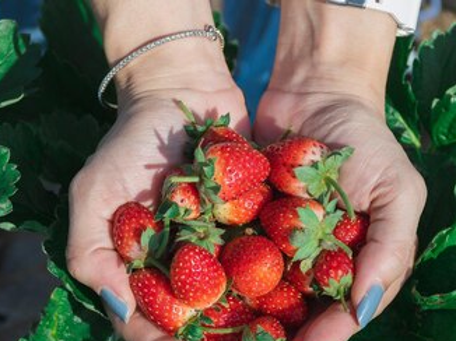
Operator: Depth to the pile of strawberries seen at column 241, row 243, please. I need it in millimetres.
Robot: 683 mm from the camera.
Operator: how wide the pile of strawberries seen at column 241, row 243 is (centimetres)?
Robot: Best guess: 12.2 cm.
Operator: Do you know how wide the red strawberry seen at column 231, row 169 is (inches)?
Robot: Best guess: 1.3 in.
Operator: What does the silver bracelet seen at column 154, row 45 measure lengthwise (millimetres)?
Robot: 69 mm, roughly.
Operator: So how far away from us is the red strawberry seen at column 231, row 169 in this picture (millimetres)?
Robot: The red strawberry seen at column 231, row 169 sits about 674 mm away.
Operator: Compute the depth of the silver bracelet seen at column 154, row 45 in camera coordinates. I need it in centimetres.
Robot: That's 74.5 cm.
